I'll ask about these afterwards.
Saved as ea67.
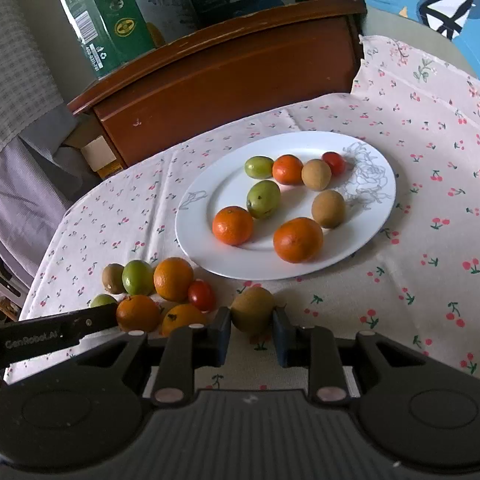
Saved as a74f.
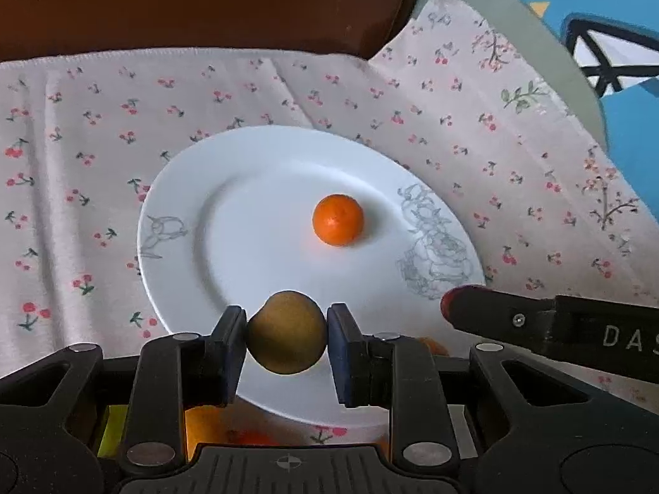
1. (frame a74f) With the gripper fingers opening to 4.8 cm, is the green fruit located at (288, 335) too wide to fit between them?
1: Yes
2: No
2
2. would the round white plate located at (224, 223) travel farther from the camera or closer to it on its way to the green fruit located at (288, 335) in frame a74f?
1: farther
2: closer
2
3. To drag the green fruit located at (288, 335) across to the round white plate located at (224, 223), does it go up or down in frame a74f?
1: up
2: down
1
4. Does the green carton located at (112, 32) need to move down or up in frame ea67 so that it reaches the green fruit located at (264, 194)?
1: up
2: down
2
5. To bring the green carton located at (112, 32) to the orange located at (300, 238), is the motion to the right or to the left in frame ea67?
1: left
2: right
2
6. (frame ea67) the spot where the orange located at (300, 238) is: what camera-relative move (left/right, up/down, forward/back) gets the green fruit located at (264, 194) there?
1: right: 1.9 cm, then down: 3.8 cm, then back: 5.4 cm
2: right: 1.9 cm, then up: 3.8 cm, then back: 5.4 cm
1
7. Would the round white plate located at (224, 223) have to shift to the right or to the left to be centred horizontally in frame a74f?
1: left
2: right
2
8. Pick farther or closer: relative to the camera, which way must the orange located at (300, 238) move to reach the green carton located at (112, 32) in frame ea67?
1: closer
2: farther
2
